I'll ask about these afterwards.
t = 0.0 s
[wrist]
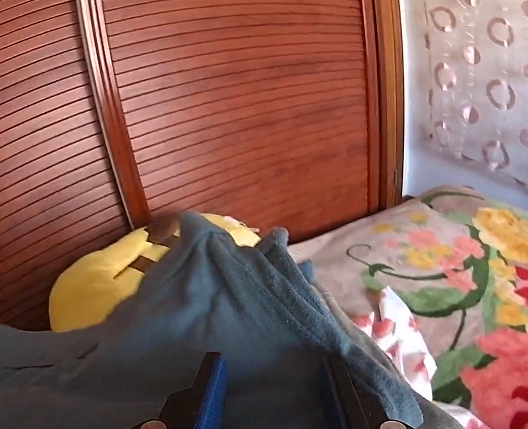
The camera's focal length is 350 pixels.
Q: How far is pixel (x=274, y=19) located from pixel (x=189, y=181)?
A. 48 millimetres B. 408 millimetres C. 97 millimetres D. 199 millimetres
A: B
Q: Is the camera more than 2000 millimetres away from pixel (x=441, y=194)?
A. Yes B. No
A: B
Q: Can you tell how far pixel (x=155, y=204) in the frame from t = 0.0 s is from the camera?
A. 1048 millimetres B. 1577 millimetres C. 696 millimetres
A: C
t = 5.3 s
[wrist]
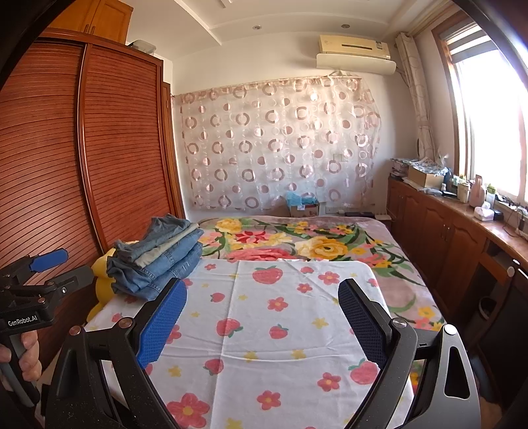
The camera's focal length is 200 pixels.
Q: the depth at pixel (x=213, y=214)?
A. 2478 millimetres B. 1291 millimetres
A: A
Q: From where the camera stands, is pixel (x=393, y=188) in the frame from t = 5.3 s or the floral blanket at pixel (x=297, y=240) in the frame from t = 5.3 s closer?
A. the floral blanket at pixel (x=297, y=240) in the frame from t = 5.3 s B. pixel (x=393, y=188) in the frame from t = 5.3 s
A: A
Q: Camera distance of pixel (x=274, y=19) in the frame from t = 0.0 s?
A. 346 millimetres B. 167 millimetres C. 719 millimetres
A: C
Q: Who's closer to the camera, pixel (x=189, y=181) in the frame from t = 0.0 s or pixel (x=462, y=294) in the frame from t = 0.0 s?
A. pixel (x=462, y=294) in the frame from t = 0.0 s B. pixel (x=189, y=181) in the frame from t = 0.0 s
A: A
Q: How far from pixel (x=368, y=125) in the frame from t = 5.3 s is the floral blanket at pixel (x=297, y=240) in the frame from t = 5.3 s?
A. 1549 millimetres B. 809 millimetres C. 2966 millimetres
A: A
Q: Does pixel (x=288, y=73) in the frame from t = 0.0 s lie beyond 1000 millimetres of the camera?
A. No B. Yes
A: A
